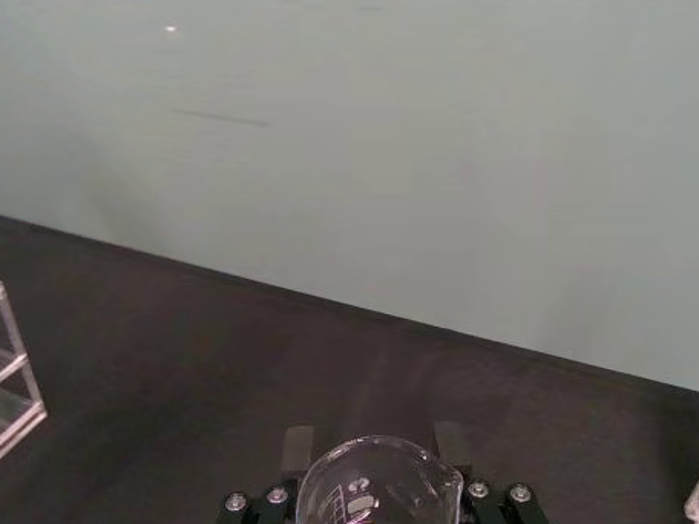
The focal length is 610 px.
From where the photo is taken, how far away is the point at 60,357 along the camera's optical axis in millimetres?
298

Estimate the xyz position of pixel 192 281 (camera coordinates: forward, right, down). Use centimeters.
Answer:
(35.2, -9.2, 1.1)

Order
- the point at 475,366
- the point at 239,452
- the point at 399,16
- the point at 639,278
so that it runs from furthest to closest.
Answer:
the point at 639,278
the point at 399,16
the point at 475,366
the point at 239,452

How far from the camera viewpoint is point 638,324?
1.897 feet

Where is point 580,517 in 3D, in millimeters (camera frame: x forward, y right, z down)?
(242, 91, 101)

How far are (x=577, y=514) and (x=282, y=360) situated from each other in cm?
14.8

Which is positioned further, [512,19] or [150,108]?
[150,108]

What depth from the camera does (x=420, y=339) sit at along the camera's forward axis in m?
0.323

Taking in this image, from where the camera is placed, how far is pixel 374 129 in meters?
0.564

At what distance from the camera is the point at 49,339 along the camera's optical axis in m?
0.308

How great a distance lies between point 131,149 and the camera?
683 mm

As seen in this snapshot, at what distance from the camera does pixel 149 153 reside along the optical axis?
67.9 cm

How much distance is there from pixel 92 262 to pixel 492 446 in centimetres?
25.0

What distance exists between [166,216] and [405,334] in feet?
1.579

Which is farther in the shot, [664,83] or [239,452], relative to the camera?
[664,83]

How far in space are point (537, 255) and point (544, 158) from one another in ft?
0.332

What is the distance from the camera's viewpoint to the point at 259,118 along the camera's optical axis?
603 millimetres
